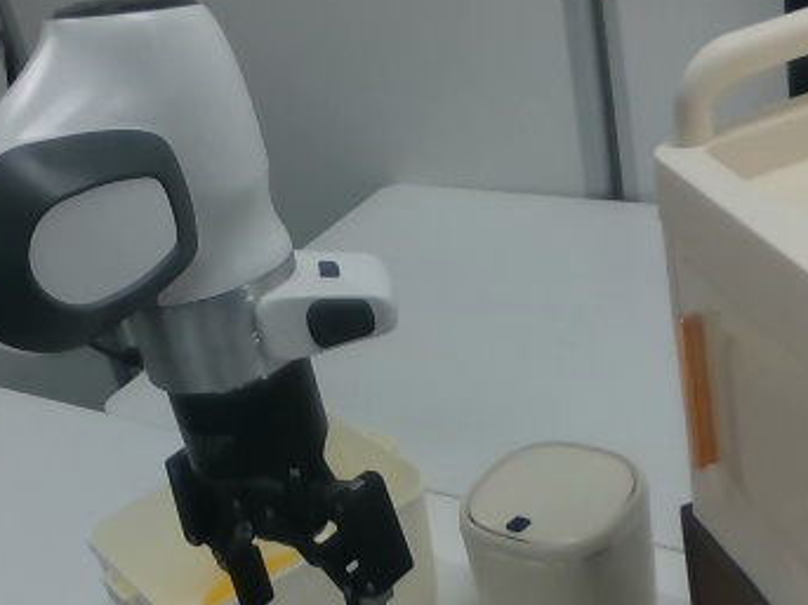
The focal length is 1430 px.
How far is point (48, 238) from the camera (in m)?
0.58
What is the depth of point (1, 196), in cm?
57.5
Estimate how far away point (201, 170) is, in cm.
63.6
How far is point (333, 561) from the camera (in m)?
0.73
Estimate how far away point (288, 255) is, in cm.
68.6
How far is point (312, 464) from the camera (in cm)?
72.2
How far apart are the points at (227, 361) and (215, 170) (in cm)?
9.1
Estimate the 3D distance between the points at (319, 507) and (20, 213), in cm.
22.7
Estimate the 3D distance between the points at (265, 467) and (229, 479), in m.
0.02
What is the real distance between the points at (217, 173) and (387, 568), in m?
0.22
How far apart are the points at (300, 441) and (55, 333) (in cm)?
15.6
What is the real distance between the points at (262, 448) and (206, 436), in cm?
2.9
